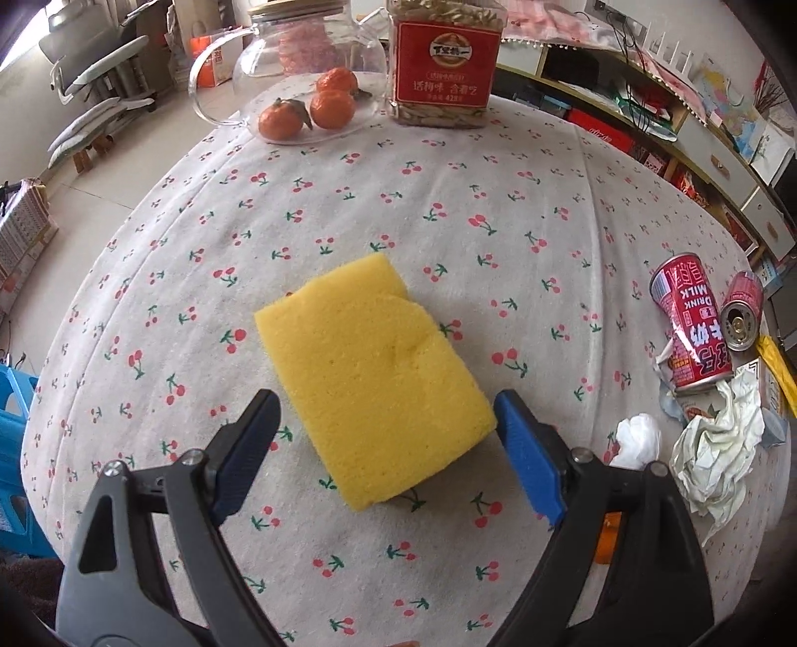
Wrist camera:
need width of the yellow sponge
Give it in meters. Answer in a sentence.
To fit around the yellow sponge, the fingers should spread 0.059 m.

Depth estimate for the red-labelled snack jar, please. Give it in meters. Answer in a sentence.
The red-labelled snack jar has a depth from the camera of 0.176 m.

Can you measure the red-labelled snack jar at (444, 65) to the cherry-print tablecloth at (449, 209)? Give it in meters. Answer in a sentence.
The red-labelled snack jar and the cherry-print tablecloth are 0.127 m apart.

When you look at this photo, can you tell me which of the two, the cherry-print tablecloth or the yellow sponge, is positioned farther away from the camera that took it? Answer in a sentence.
Of the cherry-print tablecloth and the yellow sponge, the one farther from the camera is the cherry-print tablecloth.

